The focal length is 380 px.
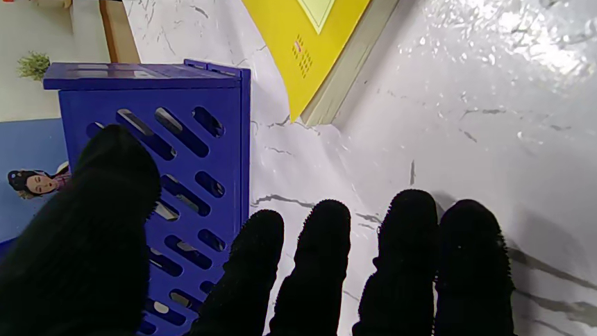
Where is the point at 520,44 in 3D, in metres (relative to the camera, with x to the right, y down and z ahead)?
(0.062, -0.034, 0.109)

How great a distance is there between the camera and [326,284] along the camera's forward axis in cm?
11.7

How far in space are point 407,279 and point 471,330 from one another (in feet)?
0.07

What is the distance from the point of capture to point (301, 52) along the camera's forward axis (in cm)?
18.2

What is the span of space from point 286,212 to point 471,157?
0.14 metres

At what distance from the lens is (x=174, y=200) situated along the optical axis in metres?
0.27

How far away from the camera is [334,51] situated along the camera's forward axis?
0.524ft

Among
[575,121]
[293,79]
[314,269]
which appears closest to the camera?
[575,121]

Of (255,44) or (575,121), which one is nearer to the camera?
(575,121)

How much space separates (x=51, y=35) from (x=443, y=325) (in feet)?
3.69

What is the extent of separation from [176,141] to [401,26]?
6.72 inches

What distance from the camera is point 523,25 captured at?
10.8cm

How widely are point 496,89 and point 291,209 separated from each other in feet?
0.48

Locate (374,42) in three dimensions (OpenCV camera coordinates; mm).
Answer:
(30, -50, 157)

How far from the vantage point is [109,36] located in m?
1.00

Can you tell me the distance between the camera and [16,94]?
783 millimetres

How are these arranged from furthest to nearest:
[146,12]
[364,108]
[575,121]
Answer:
1. [146,12]
2. [364,108]
3. [575,121]

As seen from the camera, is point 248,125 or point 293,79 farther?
point 248,125

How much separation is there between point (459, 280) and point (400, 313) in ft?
0.06

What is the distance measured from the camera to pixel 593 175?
0.10 m

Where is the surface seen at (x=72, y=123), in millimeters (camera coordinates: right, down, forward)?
(-138, -27, 226)

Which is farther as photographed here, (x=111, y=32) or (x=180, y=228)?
(x=111, y=32)

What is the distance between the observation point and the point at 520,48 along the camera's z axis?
0.358 ft
